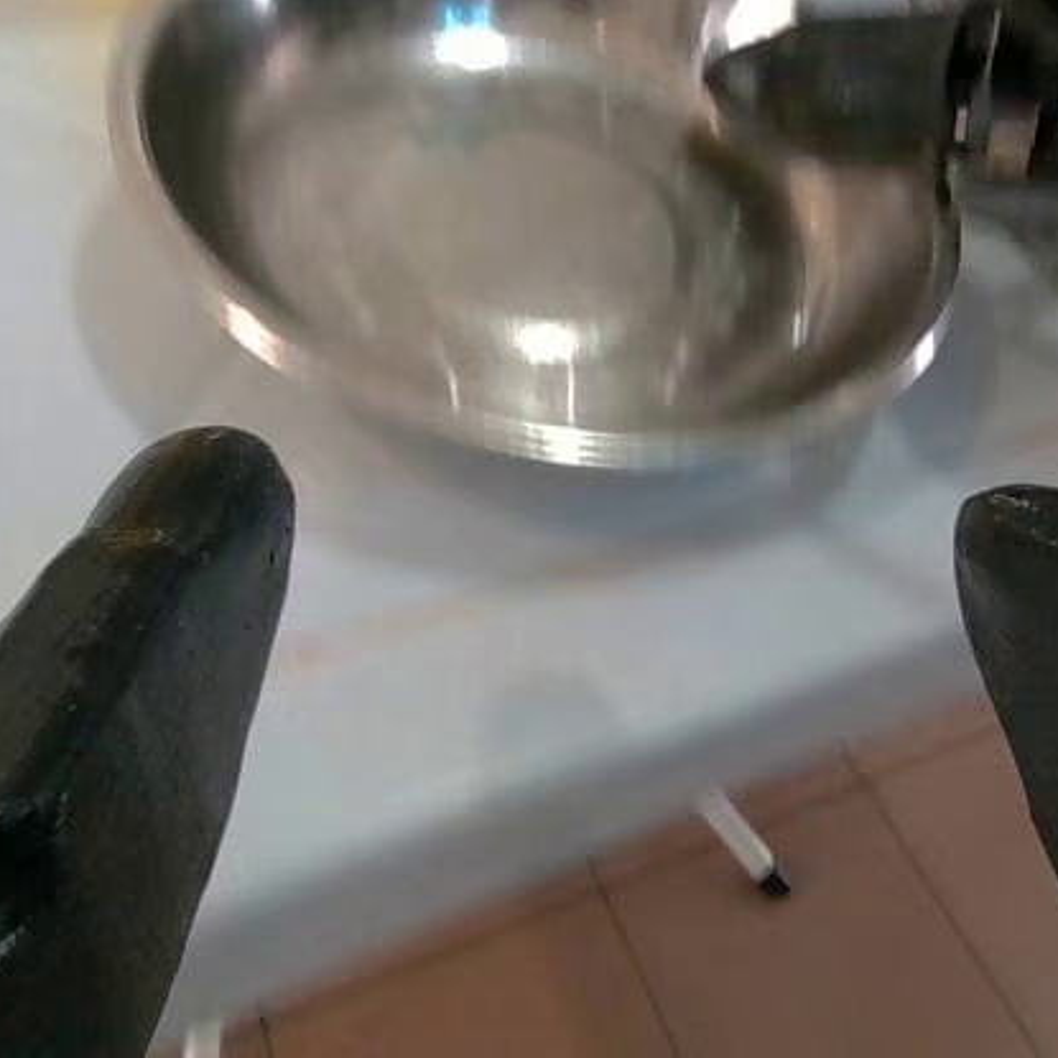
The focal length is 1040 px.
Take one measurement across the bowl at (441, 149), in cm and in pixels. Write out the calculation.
Real span: about 16.8 cm
Edge pixels: (119, 64), (949, 285)
Span in the image = sqrt((949 - 119)^2 + (285 - 64)^2) = 859 px
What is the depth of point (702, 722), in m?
0.168
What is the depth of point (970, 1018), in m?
0.851
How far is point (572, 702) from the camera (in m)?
0.162
